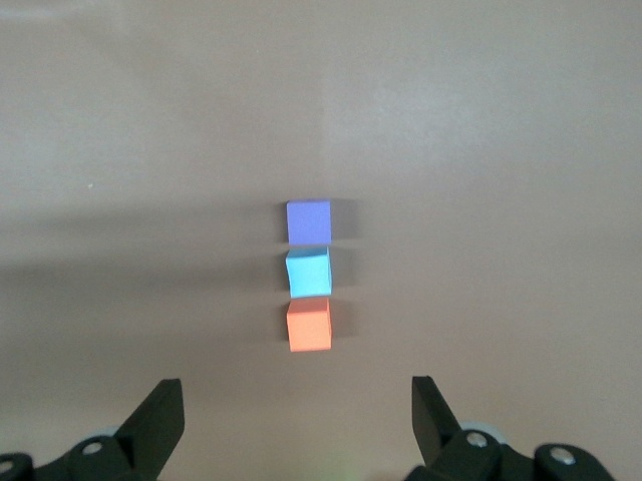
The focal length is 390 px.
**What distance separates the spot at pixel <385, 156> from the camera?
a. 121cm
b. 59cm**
b. 59cm

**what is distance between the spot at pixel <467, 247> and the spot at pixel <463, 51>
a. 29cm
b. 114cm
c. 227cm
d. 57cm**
a. 29cm

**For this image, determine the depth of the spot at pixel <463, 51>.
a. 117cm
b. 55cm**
b. 55cm

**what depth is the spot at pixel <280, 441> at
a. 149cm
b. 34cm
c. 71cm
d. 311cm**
c. 71cm

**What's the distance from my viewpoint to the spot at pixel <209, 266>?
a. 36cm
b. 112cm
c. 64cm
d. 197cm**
c. 64cm

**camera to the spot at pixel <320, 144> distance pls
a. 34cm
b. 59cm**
b. 59cm

